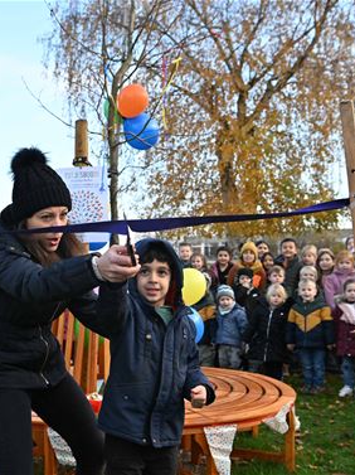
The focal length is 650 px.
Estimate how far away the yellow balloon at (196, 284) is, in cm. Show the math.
Endpoints: (190, 267), (190, 306)
True size ≈ 40.5 cm
Apparent size = 306 - 267 = 39 px
Distance from the camera = focal length × true size / apparent size = 650 × 40.5 / 39 = 675.0 cm
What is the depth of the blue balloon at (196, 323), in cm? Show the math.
Endpoints: (189, 307), (199, 343)
True size ≈ 39.5 cm
Apparent size = √((199 - 189)² + (343 - 307)²) = 37 px
Distance from the camera = focal length × true size / apparent size = 650 × 39.5 / 37 = 693.9 cm
